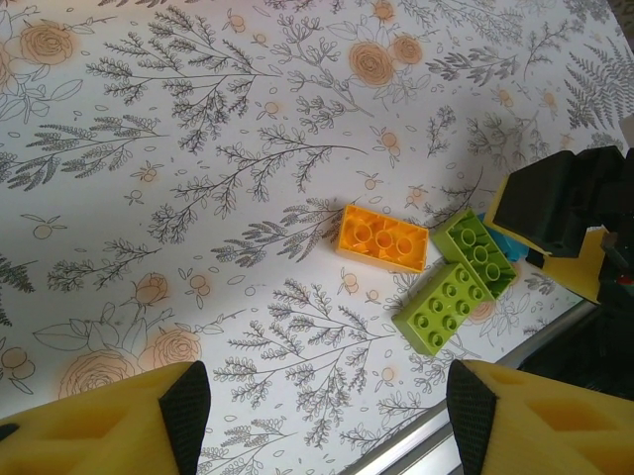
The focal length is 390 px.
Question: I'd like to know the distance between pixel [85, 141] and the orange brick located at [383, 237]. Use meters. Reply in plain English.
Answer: My estimate is 0.195 meters.

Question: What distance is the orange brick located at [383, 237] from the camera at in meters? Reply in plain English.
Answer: Somewhere near 0.264 meters.

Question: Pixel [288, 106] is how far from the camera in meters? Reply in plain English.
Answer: Approximately 0.277 meters.

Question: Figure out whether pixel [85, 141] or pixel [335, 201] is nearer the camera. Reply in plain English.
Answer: Pixel [85, 141] is in front.

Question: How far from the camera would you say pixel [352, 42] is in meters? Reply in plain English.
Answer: Depth: 0.307 meters.

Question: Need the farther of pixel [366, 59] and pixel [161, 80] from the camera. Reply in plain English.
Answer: Farther: pixel [366, 59]

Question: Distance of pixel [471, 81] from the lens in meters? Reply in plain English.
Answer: Depth: 0.343 meters.

